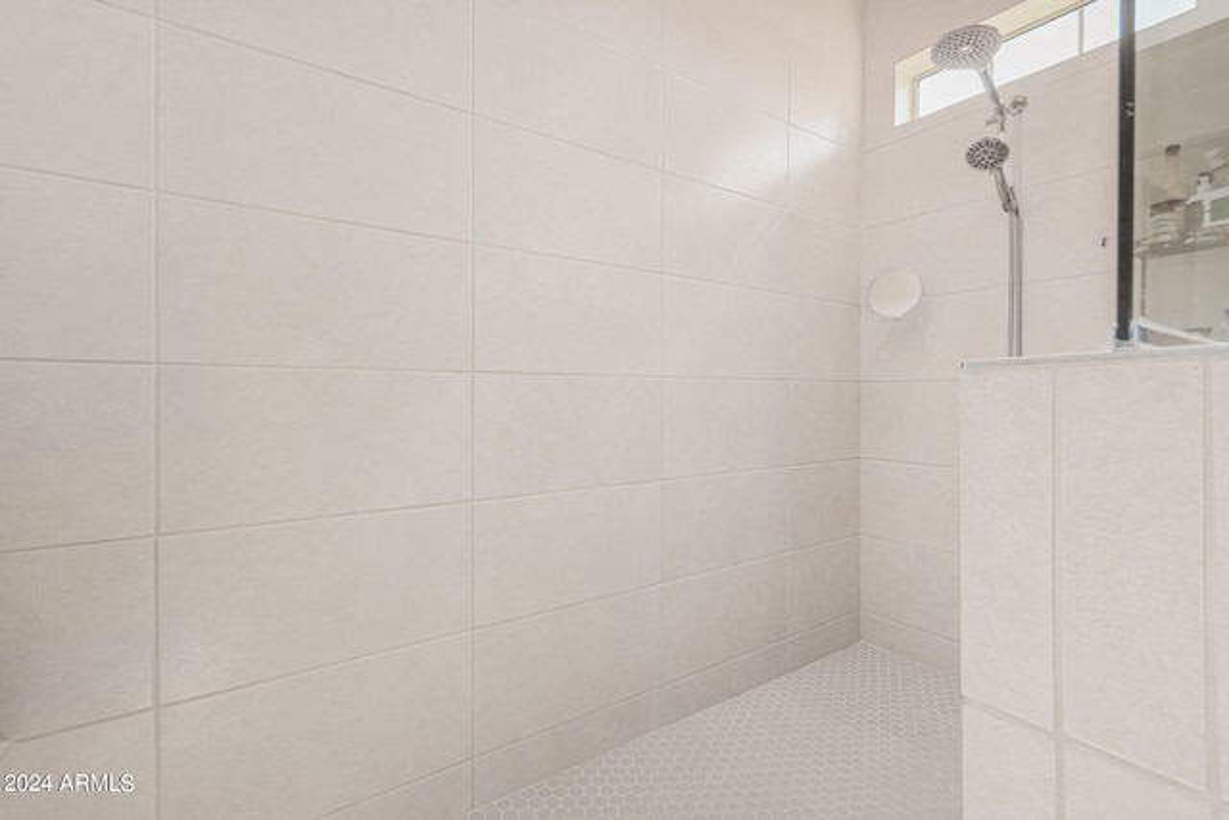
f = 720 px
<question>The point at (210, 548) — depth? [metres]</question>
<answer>1.32 m</answer>
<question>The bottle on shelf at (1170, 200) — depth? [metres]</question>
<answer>1.64 m</answer>
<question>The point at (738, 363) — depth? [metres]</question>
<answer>2.16 m</answer>
